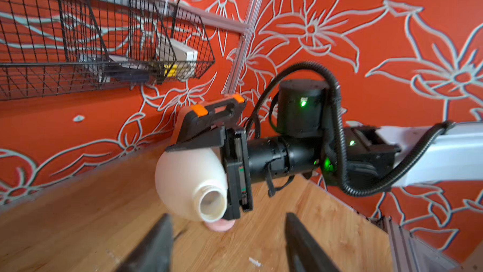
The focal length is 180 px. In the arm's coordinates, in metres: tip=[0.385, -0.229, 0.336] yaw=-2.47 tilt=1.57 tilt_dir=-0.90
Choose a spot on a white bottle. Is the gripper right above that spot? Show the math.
White bottle: at (190, 174)
Where the gripper would land: below the picture
Error right in the picture ≈ -0.026 m
Error up in the picture ≈ 0.062 m
Picture right, in the arm's axes = (cos(yaw), sin(yaw)) = (cos(-2.47), sin(-2.47)) = (-0.783, -0.622)
Picture up, in the arm's axes = (-sin(yaw), cos(yaw)) = (0.622, -0.783)
Move = error right * picture right + error up * picture up = -0.026 * (-0.783, -0.622) + 0.062 * (0.622, -0.783) = (0.059, -0.032) m
New position = tip + move = (0.385, -0.229) + (0.059, -0.032) = (0.444, -0.261) m
Distance to move = sqrt(0.059^2 + (-0.032)^2) = 0.067 m
Lined up (within 0.02 m)? 0.067 >= 0.02, so no
